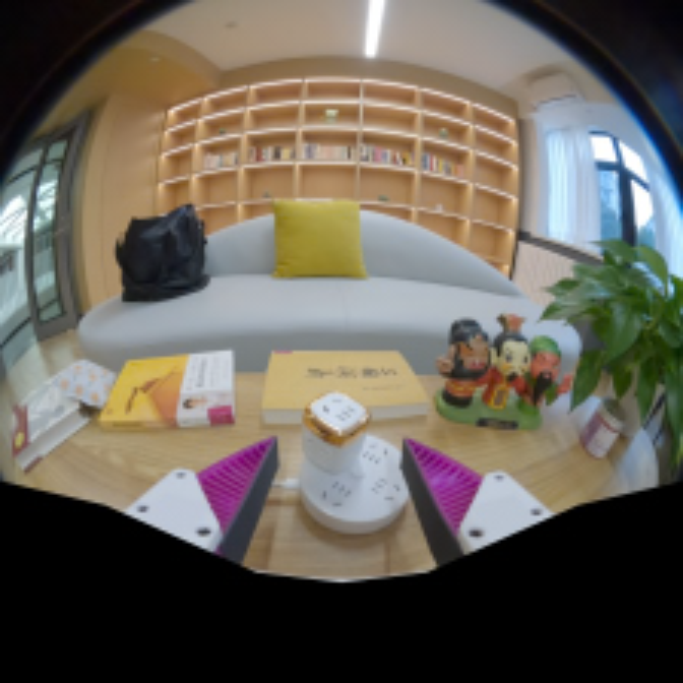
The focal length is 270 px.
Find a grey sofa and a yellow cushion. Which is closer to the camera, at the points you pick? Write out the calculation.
Grey sofa: at (306, 306), depth ≈ 79.5 cm
Yellow cushion: at (318, 236), depth ≈ 106.1 cm
Comparison: 79.5 < 106.1
Answer: grey sofa
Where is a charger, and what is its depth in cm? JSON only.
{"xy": [336, 416], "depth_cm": 18.7}
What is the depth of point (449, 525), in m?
0.070
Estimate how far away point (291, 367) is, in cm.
36.2
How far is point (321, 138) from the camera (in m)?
2.047
